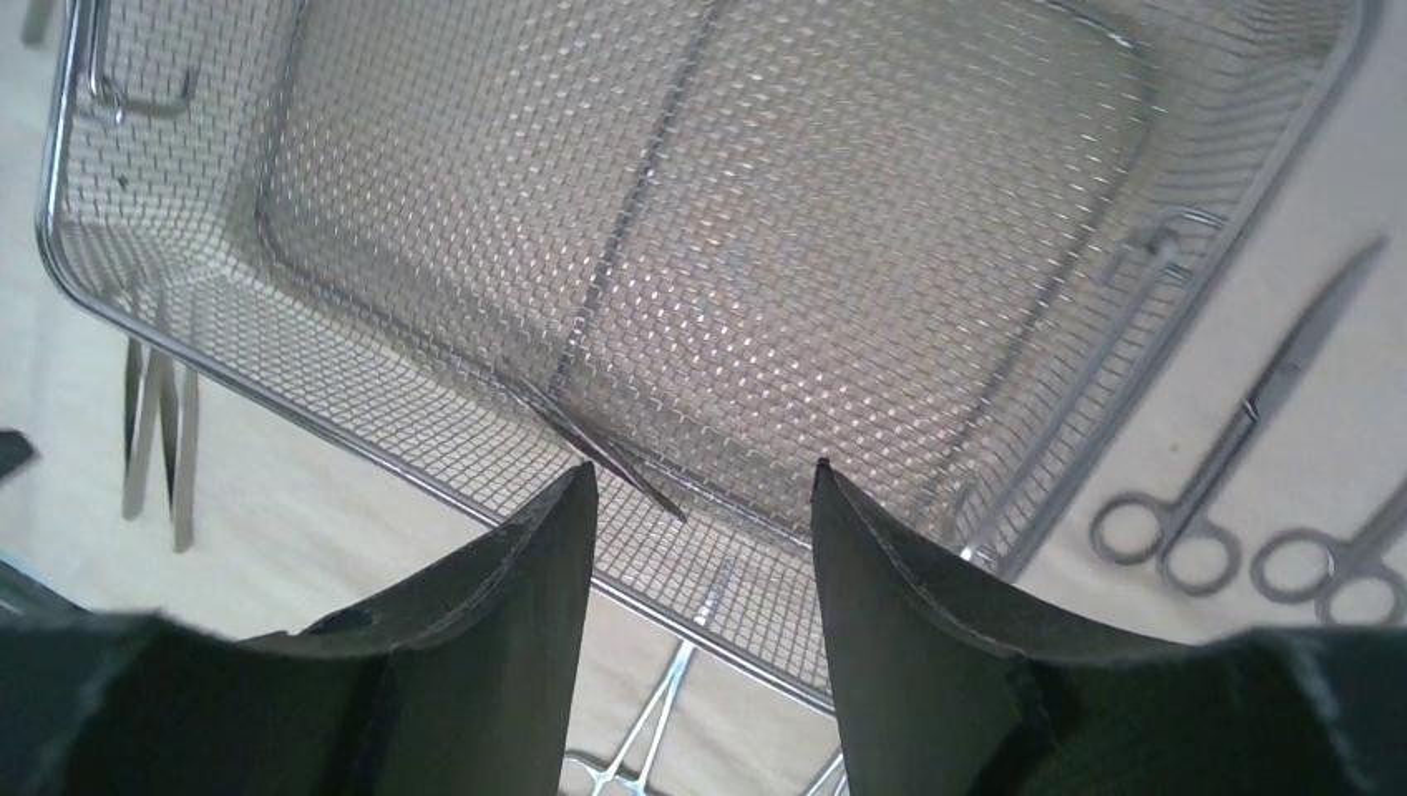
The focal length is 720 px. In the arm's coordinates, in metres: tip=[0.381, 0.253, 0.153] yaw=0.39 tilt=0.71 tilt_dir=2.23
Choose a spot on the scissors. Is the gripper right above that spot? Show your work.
Scissors: at (1180, 514)
Spot straight below the gripper: (782, 371)
Error right in the image ~ 0.148 m
Error up in the image ~ -0.049 m
Image right, in the arm's axes = (cos(yaw), sin(yaw)) = (cos(0.39), sin(0.39)) = (0.925, 0.380)
Image up, in the arm's axes = (-sin(yaw), cos(yaw)) = (-0.380, 0.925)
Move = error right * image right + error up * image up = 0.148 * (0.925, 0.380) + (-0.049) * (-0.380, 0.925) = (0.156, 0.011) m
Target = tip + move = (0.381, 0.253) + (0.156, 0.011) = (0.537, 0.264) m
Distance to move = sqrt(0.156**2 + 0.011**2) = 0.156 m
Lined up (within 0.02 m)? 0.156 >= 0.02, so no
